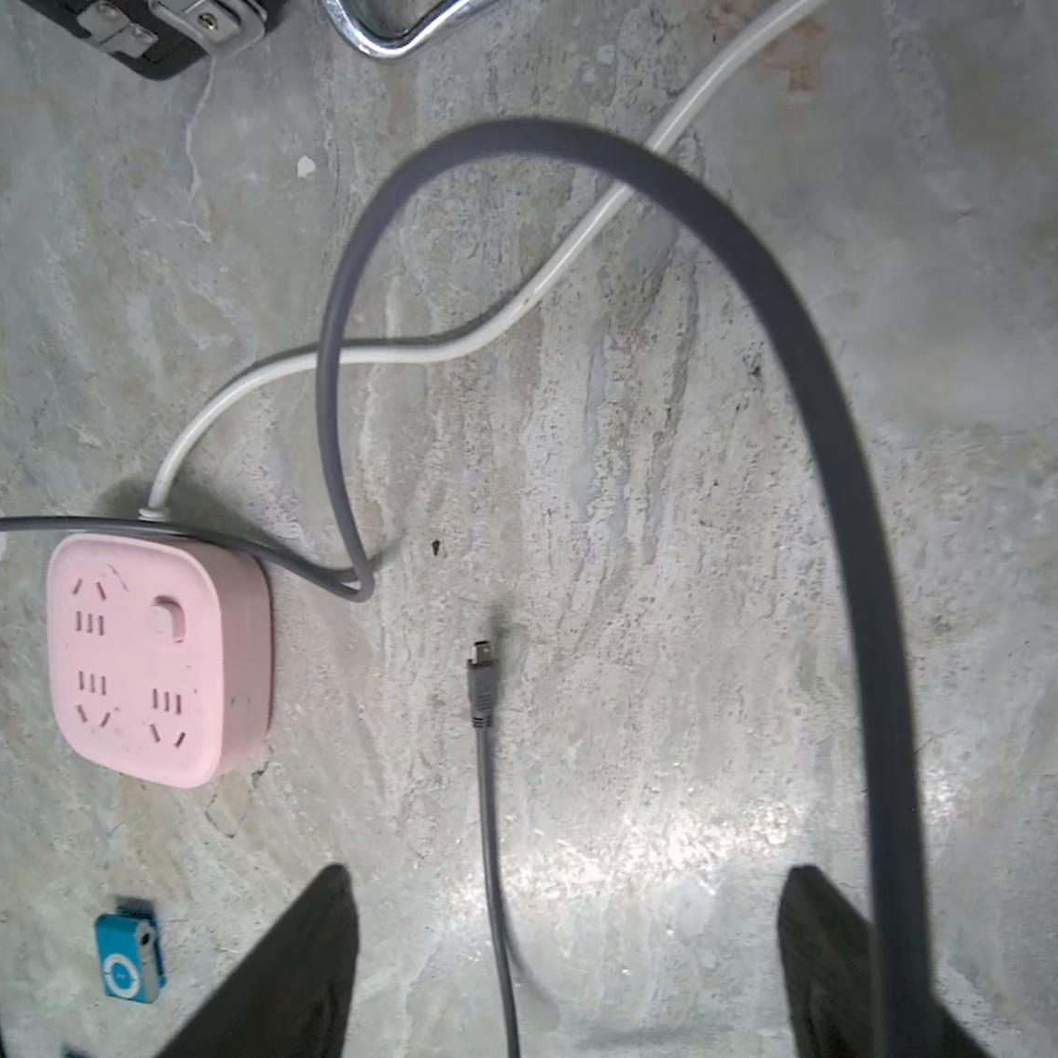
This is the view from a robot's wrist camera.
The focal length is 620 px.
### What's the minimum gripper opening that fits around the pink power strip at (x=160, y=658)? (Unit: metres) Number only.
0.104

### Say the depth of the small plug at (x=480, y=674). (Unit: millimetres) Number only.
249

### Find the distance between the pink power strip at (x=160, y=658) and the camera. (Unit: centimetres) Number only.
26.2

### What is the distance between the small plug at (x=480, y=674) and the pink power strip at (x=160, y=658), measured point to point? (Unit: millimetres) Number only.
138

